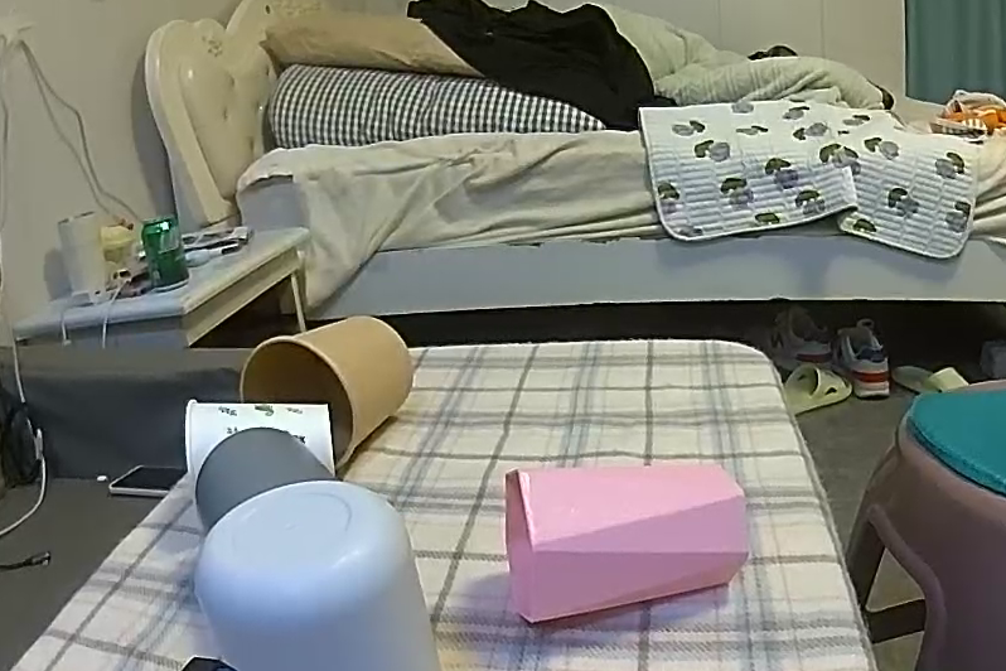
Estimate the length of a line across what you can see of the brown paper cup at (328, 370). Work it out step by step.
Actual span ~ 8.5 cm
Edge pixels: (280, 336), (390, 415)
Span in pixels = sqrt((390 - 280)**2 + (415 - 336)**2) = 135 px
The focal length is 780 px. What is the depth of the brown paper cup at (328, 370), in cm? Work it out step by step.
Depth = focal length * actual span / span in pixels = 780 * 8.5 / 135 = 49.1 cm
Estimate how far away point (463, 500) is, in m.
0.429
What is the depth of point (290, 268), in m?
1.455
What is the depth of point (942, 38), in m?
2.540
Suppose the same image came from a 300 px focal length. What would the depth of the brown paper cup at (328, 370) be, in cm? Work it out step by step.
Depth = focal length * actual span / span in pixels = 300 * 8.5 / 135 = 18.9 cm
